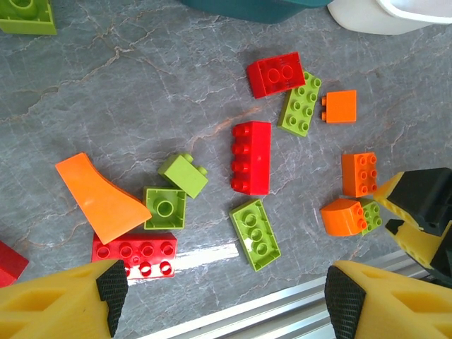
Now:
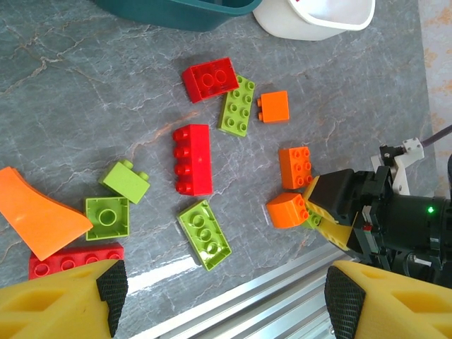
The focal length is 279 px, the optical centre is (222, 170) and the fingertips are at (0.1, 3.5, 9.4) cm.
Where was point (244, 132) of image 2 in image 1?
[305, 132]
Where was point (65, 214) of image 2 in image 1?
[127, 202]
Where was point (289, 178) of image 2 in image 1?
[351, 185]
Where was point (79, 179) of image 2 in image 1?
[140, 168]
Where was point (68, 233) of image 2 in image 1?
[128, 221]
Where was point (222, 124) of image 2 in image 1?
[283, 122]
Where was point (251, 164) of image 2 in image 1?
[309, 165]
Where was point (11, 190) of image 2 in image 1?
[81, 174]
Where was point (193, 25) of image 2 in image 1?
[262, 17]
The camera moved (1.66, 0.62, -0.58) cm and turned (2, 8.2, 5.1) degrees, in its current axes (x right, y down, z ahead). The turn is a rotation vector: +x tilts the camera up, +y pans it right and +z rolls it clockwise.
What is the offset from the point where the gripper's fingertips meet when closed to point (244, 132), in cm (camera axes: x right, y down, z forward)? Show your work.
Same point in image 1: (305, 132)
Lens distortion: small
Without the rotation = (305, 132) rotated by (-2, -8.2, -5.1) degrees = (260, 138)
Disparity in x = 260 - 244 = 16 px
Pixels from centre = 260 - 222 = 38 px
Depth = (focal length * move right - pixels from centre * move ahead) / disparity = (279 * 1.66 - 38 * (-0.58)) / 16 = (463.14 - (-22.04)) / 16 = 485.18 / 16 = 30.3 cm
Right of the camera = (x - centre x) * depth / focal length = (244 - 222) * 30.3 / 279 = 2.4 cm
Down from the camera = (y - centre y) * depth / focal length = (132 - 170) * 30.3 / 279 = -4.1 cm
Offset = (right, down, depth) - fingertips = (2.4, -4.1, 30.3) - (0.1, 3.5, 9.4) = (2.3, -7.6, 20.9) cm
Would closing now pinch that exact spot? no
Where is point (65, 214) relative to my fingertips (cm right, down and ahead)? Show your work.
Same point in image 1: (127, 202)
Lens distortion: small, but the point shifts too little to triangulate reliably
Depth by eye: about 19.1 cm
Right of the camera: about -10.9 cm
Down from the camera: about 3.1 cm
Offset = (right, down, depth) - fingertips = (-10.9, 3.1, 19.1) - (0.1, 3.5, 9.4) = (-11.0, -0.4, 9.7) cm
Would closing now pinch that exact spot? no
